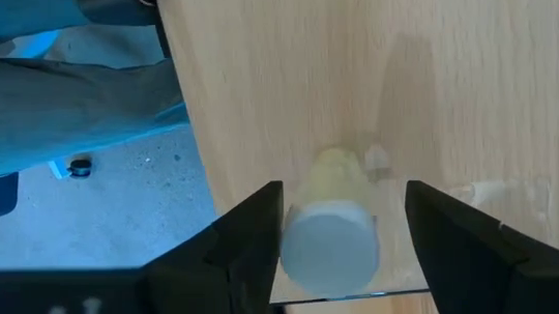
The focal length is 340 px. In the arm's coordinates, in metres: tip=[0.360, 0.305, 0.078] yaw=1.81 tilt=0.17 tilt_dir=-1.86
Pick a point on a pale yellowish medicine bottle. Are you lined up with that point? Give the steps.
Pale yellowish medicine bottle: pixel (329, 235)
Spot straight below the gripper: (353, 192)
Error right in the picture ~ -0.005 m
Error up in the picture ~ 0.001 m
Picture right, in the arm's axes = (cos(yaw), sin(yaw)) = (cos(1.81), sin(1.81)) = (-0.237, 0.972)
Picture up, in the arm's axes = (-sin(yaw), cos(yaw)) = (-0.972, -0.237)
Move = error right * picture right + error up * picture up = -0.005 * (-0.237, 0.972) + 0.001 * (-0.972, -0.237) = (0.000, -0.005) m
New position = tip + move = (0.360, 0.305) + (0.000, -0.005) = (0.360, 0.300) m
Distance to move = sqrt(0.000**2 + (-0.005)**2) = 0.005 m
Lined up (within 0.02 m)? 0.005 < 0.02, so yes
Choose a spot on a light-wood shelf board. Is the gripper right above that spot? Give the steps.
Light-wood shelf board: pixel (455, 75)
Spot straight below the gripper: (353, 192)
Error right in the picture ~ 0.036 m
Error up in the picture ~ 0.035 m
Picture right, in the arm's axes = (cos(yaw), sin(yaw)) = (cos(1.81), sin(1.81)) = (-0.237, 0.972)
Picture up, in the arm's axes = (-sin(yaw), cos(yaw)) = (-0.972, -0.237)
Move = error right * picture right + error up * picture up = 0.036 * (-0.237, 0.972) + 0.035 * (-0.972, -0.237) = (-0.043, 0.027) m
New position = tip + move = (0.360, 0.305) + (-0.043, 0.027) = (0.317, 0.332) m
Distance to move = sqrt((-0.043)**2 + 0.027**2) = 0.051 m
Lined up (within 0.02 m)? 0.051 >= 0.02, so no
